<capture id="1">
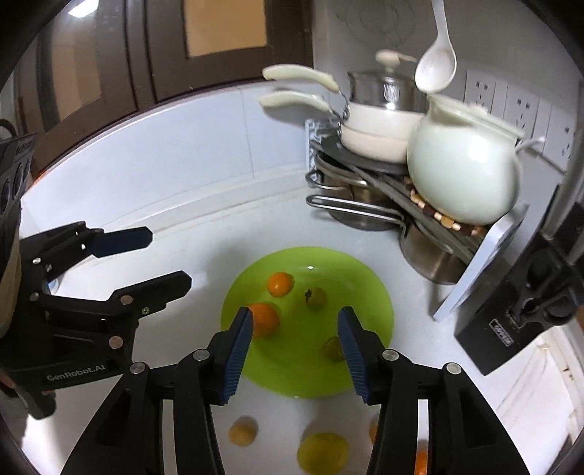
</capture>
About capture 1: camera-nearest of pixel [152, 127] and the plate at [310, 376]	the plate at [310, 376]
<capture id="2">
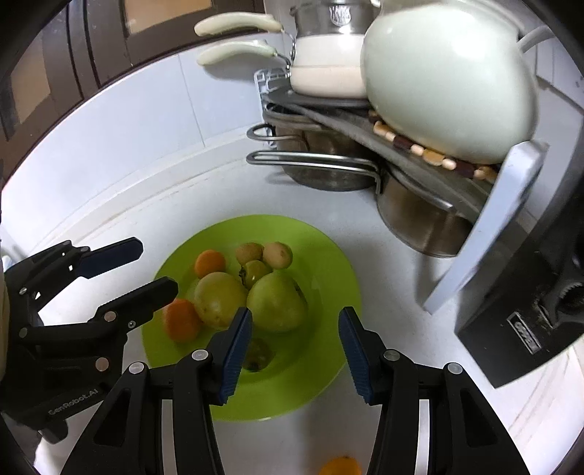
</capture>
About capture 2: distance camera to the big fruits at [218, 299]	6.6 inches
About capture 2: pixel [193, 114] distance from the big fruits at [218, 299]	13.5 inches
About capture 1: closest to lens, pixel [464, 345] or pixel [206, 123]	pixel [464, 345]
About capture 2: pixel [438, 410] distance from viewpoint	2.1 inches
